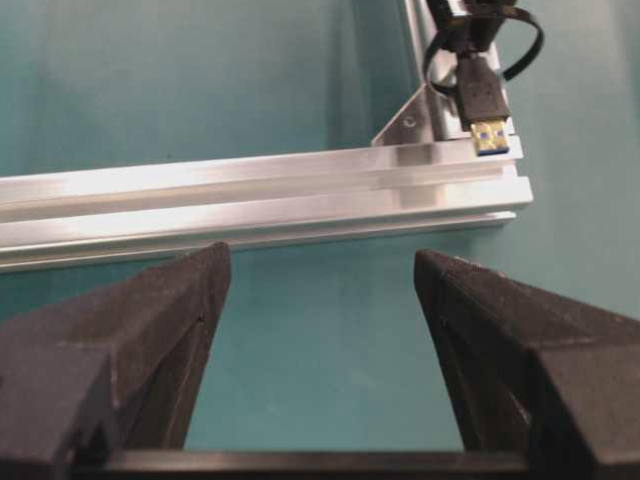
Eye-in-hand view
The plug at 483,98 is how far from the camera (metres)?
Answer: 0.236m, roughly.
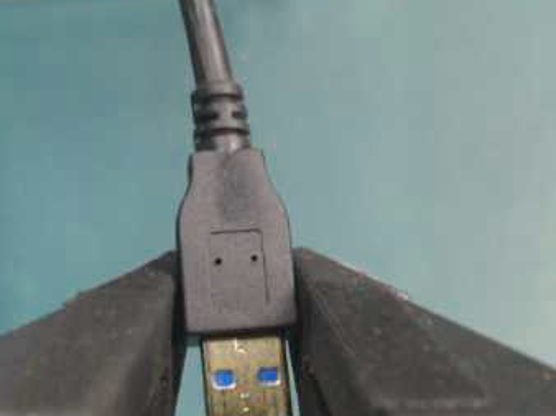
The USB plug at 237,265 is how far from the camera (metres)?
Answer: 0.129m, roughly.
